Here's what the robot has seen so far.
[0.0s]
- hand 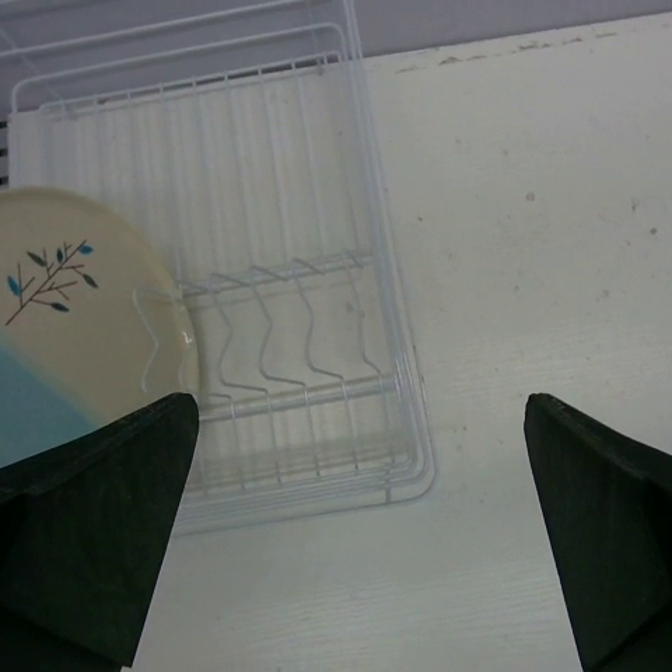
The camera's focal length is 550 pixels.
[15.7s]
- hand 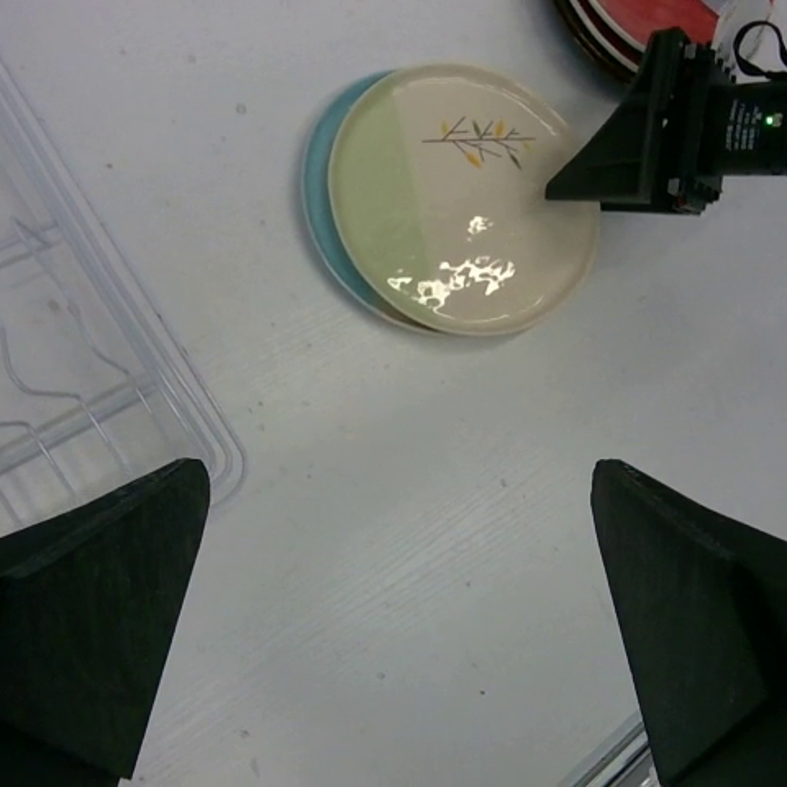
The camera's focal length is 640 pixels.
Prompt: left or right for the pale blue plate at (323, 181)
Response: left

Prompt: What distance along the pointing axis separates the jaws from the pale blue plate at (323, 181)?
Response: 324 mm

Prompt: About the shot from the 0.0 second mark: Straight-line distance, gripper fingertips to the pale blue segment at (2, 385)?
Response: 243 mm

